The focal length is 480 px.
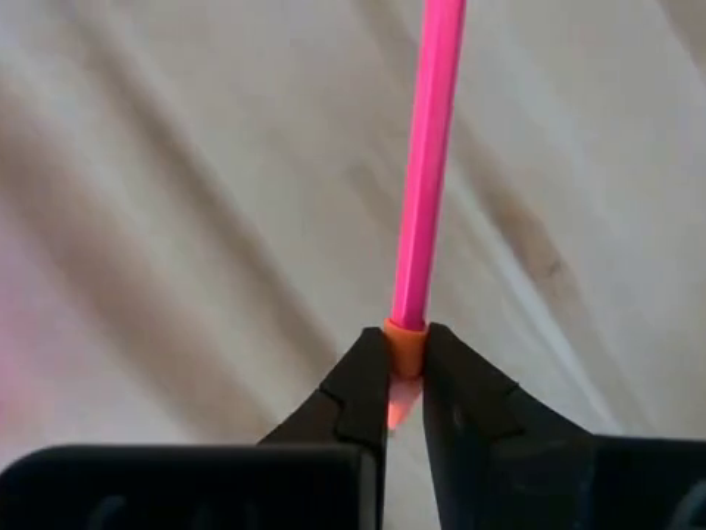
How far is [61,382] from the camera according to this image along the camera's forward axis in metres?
0.230

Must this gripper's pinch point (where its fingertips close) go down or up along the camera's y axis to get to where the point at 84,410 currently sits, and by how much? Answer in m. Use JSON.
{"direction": "down", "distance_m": 0.051}

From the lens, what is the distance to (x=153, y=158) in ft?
0.661

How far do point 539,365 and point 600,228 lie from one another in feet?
0.211

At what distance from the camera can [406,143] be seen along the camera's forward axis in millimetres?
191

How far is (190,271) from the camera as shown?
0.695 ft

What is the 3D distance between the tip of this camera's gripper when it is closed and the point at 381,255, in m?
0.097

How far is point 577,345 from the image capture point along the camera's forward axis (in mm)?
205

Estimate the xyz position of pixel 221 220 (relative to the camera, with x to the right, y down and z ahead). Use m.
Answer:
(-0.056, -0.019, 0.205)

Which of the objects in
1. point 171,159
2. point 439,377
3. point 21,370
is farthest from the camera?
point 21,370

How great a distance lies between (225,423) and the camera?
0.228 meters

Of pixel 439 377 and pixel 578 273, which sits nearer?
pixel 439 377

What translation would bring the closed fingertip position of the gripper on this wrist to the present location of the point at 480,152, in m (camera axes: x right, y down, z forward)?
(0.038, -0.065, 0.081)

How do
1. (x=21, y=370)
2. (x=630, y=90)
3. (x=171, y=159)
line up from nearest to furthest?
(x=630, y=90)
(x=171, y=159)
(x=21, y=370)

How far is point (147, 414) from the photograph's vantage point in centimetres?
23.0

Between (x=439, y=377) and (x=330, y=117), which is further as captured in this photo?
(x=330, y=117)

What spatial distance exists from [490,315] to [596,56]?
10.9cm

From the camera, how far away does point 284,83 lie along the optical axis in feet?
0.624

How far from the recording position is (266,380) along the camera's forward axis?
22.1 centimetres

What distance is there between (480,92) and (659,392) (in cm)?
15.3

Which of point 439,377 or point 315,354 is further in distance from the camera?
point 315,354

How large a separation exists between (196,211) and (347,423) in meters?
0.162

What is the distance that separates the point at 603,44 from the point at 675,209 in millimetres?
71

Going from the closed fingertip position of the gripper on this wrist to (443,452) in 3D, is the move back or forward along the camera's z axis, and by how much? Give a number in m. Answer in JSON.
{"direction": "back", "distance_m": 0.031}

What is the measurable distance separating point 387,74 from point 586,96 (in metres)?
0.077

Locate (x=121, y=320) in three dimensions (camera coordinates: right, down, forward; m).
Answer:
(-0.106, 0.025, 0.220)

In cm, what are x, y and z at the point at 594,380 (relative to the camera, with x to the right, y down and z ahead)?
(10.7, 5.1, 20.8)
